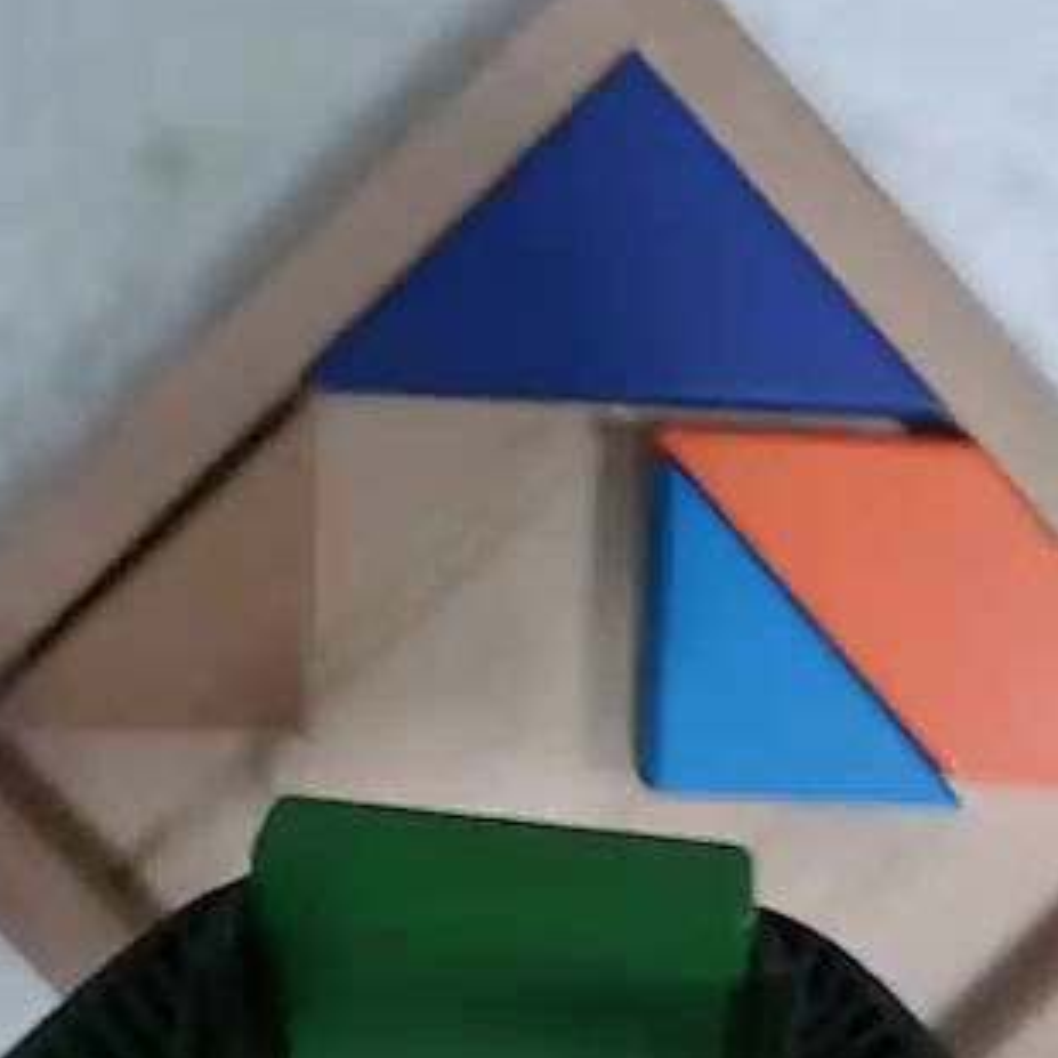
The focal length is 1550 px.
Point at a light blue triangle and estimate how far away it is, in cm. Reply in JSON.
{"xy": [737, 679], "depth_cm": 17.6}
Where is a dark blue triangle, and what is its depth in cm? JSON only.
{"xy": [618, 255], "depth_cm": 17.0}
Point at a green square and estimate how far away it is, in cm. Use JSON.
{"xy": [498, 1022], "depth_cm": 12.0}
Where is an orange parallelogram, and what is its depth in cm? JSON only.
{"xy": [960, 607], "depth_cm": 17.7}
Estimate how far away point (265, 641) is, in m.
0.177
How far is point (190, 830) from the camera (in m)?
0.179
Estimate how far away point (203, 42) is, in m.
0.172
